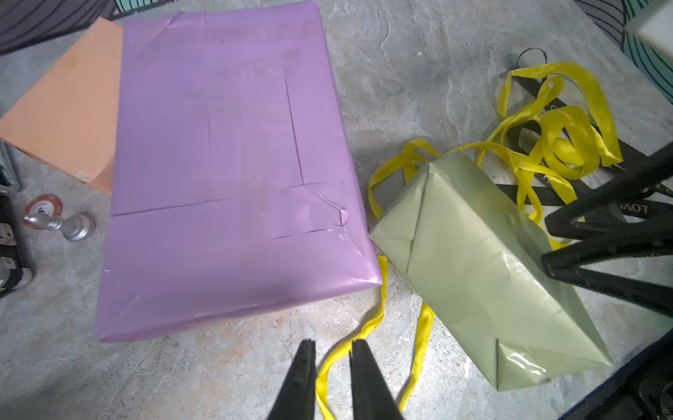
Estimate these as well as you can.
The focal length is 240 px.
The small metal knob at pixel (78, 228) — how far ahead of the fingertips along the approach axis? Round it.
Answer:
about 16 cm
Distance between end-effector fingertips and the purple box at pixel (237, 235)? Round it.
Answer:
about 9 cm
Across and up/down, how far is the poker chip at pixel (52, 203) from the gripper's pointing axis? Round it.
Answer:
left 33 cm; down 3 cm
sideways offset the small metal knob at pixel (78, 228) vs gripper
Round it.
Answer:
left 28 cm
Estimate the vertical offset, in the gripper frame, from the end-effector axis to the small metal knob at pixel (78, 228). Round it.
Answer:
down 4 cm
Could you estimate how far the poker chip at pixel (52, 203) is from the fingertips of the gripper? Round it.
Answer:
about 39 cm
